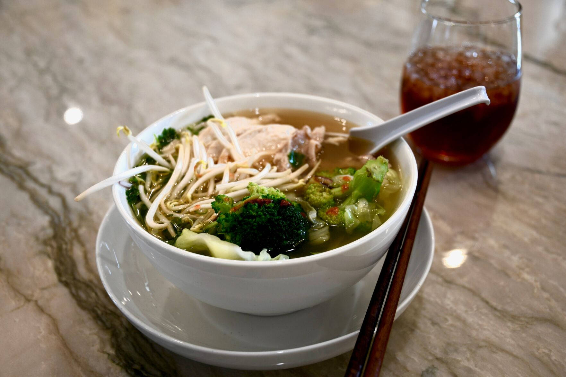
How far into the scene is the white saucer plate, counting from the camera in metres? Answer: 0.394 meters
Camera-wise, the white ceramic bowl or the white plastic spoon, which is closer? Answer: The white ceramic bowl
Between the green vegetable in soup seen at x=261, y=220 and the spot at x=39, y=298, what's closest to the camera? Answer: The green vegetable in soup seen at x=261, y=220
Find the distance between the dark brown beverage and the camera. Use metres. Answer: 0.520 meters
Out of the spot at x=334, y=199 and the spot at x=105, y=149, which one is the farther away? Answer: The spot at x=105, y=149
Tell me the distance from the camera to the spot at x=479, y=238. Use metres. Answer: 0.483 meters
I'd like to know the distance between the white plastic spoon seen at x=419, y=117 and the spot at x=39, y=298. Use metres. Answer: 0.268 meters
